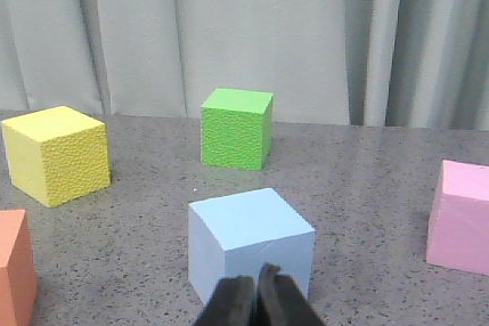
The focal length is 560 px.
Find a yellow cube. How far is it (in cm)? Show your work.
Pixel: (56, 146)
Opposite edges: (8, 166), (107, 146)
Span in the image = √((107 - 8)² + (166 - 146)²) = 101 px
Actual span ≈ 8.6 cm
Depth = focal length × actual span / span in the image = 560 × 8.6 / 101 = 47.7 cm
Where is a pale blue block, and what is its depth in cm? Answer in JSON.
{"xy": [246, 230], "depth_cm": 33.1}
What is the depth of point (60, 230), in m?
0.434
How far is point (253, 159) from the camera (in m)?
0.539
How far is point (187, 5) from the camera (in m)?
0.623
